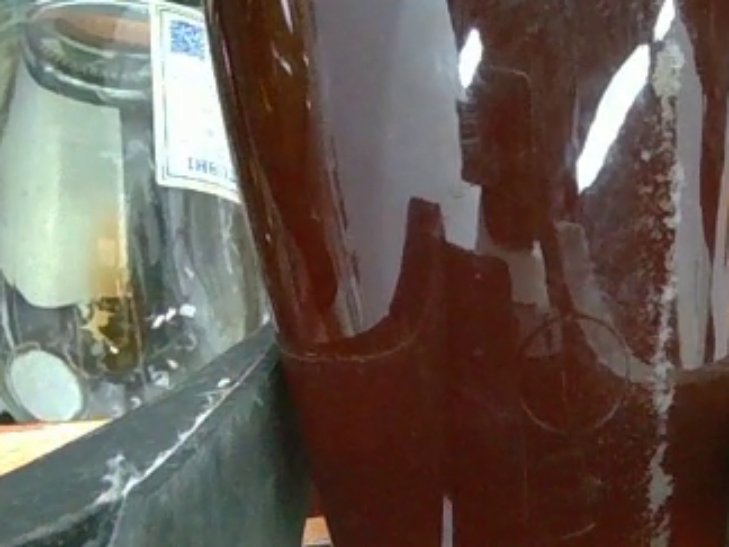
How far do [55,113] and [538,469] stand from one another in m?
0.322

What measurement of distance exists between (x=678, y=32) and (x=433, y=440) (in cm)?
5.0

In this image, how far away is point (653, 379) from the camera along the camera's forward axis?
100 mm

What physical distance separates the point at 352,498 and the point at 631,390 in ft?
0.114

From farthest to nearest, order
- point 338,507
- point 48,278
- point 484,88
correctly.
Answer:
point 48,278 → point 338,507 → point 484,88

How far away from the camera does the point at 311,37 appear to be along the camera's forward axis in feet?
0.316

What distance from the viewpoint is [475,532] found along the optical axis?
0.108 metres

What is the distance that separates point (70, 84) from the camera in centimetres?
39.5

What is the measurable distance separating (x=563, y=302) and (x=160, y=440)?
0.138ft

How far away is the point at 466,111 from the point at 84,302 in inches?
12.16

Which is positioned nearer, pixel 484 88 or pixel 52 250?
pixel 484 88

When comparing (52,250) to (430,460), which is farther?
(52,250)

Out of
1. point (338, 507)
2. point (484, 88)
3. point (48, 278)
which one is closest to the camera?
point (484, 88)

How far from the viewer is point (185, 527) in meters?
0.098

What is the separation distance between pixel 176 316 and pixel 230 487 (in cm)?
28.3

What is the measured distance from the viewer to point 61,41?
0.378m

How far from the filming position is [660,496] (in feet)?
0.344

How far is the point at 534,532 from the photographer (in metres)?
0.106

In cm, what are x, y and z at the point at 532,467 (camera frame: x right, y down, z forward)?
(1.8, 2.1, 10.4)

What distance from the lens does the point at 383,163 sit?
9.7cm

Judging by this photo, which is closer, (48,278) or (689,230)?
(689,230)

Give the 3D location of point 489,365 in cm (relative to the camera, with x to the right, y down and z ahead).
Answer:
(1.3, 1.0, 10.1)

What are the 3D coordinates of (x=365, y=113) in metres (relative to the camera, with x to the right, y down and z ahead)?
(0.000, -0.016, 0.097)
